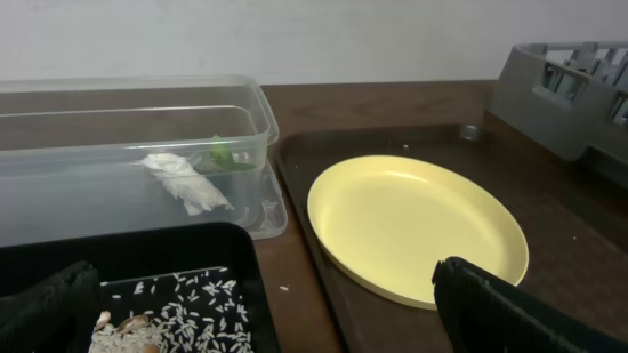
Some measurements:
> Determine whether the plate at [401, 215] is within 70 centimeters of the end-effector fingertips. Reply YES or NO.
YES
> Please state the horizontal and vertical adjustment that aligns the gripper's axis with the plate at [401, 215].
13.1 centimeters right, then 14.4 centimeters down
